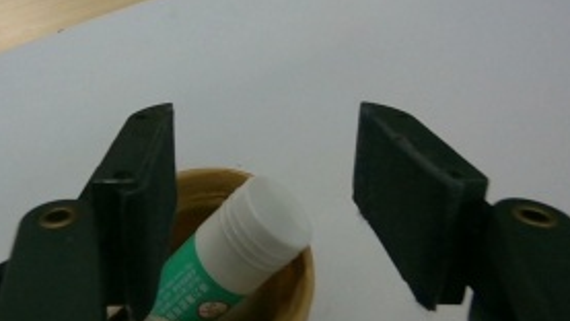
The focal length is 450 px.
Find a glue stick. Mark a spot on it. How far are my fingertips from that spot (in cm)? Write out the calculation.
Where the fingertips would meet: pixel (268, 137), depth ≈ 11.4 cm
Glue stick: pixel (254, 235), depth ≈ 12.4 cm
Forward = object depth - fingertip depth = 12.4 - 11.4 = 1.0 cm
Right of the fingertips ≈ -0.3 cm
Down from the fingertips ≈ 2.8 cm
Straight-line distance = √(forward² + right² + down²) = √(1.0² + (-0.3)² + 2.8²) = 3.0 cm
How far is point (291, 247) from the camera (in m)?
0.12
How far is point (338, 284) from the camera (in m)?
0.21
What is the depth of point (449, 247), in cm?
7.4
